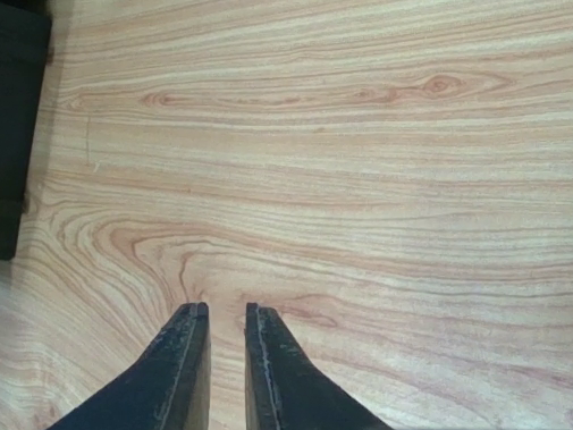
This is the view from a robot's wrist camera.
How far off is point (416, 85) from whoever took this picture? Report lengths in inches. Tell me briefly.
The camera is separated from point (416, 85) by 9in.

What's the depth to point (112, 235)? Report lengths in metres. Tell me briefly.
Point (112, 235) has a depth from the camera of 0.35m.

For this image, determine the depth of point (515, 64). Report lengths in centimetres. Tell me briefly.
The estimated depth of point (515, 64) from the camera is 21cm.

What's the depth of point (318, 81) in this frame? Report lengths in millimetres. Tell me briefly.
The z-distance from the camera to point (318, 81) is 260mm.

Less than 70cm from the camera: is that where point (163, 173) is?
yep

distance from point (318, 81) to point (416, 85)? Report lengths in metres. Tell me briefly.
From point (318, 81) to point (416, 85) it is 0.04m.

